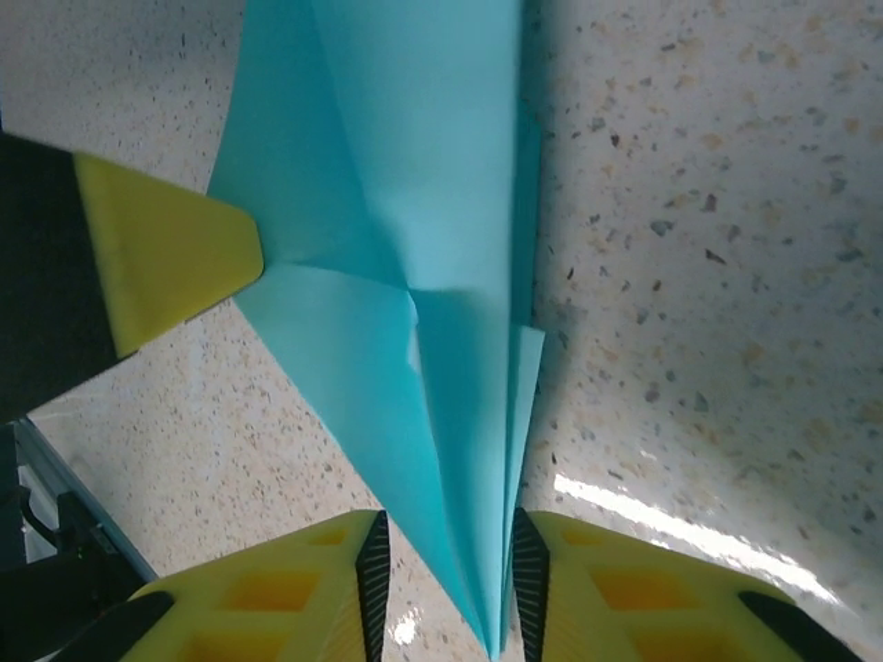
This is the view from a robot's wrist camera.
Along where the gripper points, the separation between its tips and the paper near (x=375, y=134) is 7.3 cm.
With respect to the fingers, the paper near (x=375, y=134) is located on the left.
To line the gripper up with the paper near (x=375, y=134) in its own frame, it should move 1.8 cm left and 5.8 cm up.
